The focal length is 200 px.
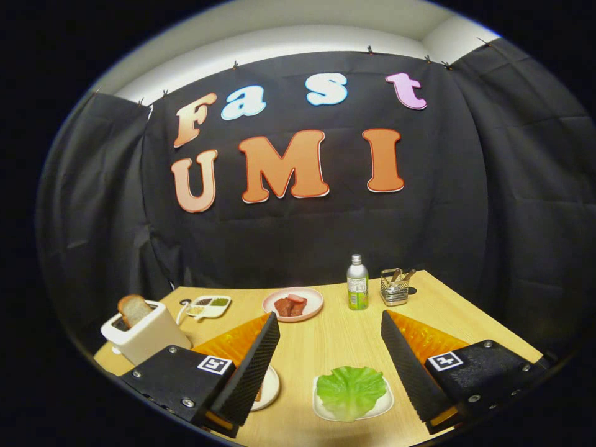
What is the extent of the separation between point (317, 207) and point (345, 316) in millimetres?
484

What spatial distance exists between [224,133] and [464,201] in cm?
113.4

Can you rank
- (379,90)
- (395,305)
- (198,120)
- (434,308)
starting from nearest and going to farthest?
(434,308), (395,305), (379,90), (198,120)

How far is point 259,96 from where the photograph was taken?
2.572ft

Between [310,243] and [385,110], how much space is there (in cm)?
73.3

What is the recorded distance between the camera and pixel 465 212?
2.098ft

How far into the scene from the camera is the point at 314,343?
41.8 cm

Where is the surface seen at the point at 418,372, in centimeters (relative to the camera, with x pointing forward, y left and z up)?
(5.3, -4.9, -7.5)

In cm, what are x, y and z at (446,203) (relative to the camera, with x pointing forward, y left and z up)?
(66.7, -59.9, 10.1)

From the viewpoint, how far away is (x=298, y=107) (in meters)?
0.756

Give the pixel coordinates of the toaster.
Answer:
(144, 335)

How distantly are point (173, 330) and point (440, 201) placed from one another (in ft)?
3.390

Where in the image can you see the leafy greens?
[351, 390]

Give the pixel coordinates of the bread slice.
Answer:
[134,309]

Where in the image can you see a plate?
(269, 387)

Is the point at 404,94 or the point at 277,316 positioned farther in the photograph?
the point at 404,94

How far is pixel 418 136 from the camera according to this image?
67.2 centimetres

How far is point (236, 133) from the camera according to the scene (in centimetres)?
83.1

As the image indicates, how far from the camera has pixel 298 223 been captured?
0.835 metres

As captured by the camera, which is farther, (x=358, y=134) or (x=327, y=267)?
(x=327, y=267)

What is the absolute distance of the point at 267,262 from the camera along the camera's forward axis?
2.914 feet
